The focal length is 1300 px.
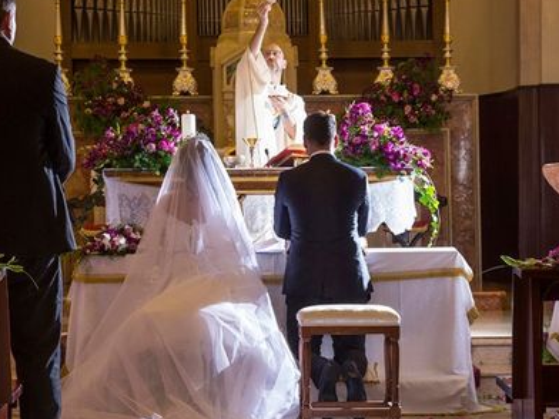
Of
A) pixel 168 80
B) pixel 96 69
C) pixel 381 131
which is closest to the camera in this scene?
pixel 381 131

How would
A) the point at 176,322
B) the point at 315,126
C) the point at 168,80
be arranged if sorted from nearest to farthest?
the point at 176,322, the point at 315,126, the point at 168,80

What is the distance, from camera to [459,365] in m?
7.75

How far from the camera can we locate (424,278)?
784 cm

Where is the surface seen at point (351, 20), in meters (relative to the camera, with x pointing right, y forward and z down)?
(0.72, 12.96, -1.88)

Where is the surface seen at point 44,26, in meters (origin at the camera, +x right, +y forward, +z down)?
(-2.41, 13.23, -1.88)

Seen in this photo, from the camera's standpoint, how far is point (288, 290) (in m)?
7.41

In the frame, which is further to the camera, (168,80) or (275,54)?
(168,80)

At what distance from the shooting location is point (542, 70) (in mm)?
12187

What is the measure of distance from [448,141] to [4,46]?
691 centimetres

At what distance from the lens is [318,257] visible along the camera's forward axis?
7.29 m

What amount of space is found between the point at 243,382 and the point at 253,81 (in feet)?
12.9

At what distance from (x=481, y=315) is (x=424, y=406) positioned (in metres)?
2.67

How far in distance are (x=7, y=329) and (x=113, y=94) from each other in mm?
6061

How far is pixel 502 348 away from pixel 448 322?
1.01 metres

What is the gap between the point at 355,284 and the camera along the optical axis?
24.1 feet

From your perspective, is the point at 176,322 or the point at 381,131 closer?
the point at 176,322

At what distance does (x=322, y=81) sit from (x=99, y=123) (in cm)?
224

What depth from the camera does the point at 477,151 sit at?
1157 cm

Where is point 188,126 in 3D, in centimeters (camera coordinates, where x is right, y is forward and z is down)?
(-63, 902, -58)

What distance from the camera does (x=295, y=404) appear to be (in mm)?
7109

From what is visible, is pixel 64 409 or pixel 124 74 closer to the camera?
pixel 64 409

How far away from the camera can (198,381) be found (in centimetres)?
619
